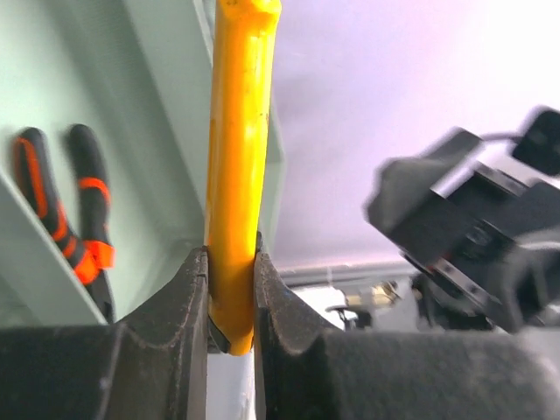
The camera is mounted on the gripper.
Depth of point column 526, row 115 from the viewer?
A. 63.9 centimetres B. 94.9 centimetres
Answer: A
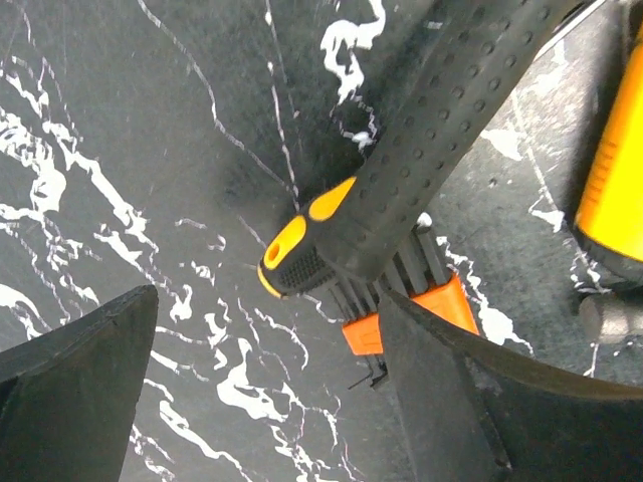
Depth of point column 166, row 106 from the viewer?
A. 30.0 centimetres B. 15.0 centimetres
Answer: B
